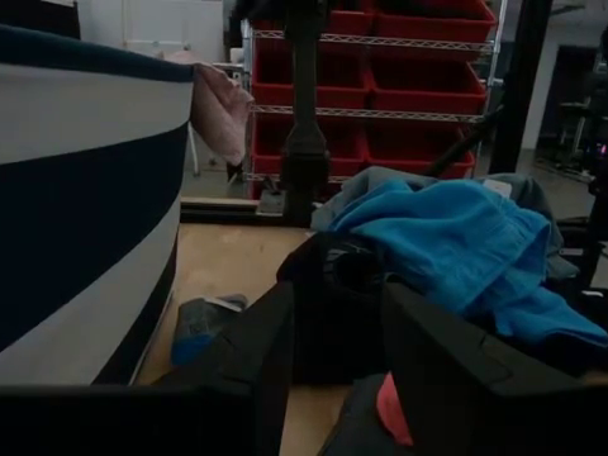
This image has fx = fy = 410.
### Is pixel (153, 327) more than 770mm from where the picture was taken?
no

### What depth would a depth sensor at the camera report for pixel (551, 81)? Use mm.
4459mm

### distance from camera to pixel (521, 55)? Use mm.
666mm

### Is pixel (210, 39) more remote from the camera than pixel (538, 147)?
no

